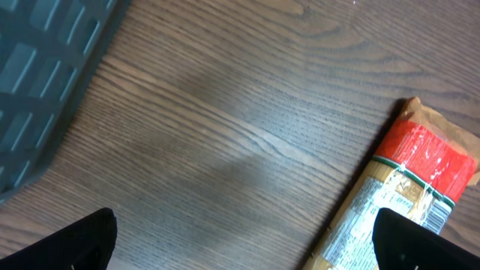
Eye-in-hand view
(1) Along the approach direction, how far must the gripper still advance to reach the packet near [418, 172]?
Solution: 9.9 cm.
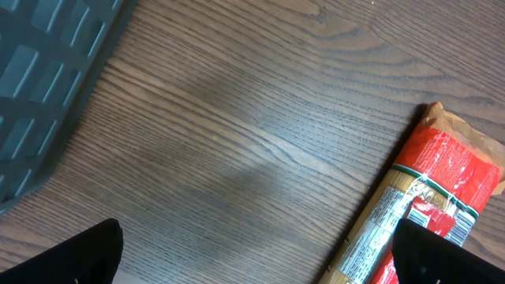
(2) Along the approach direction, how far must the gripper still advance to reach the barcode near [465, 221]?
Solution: 8.7 cm.
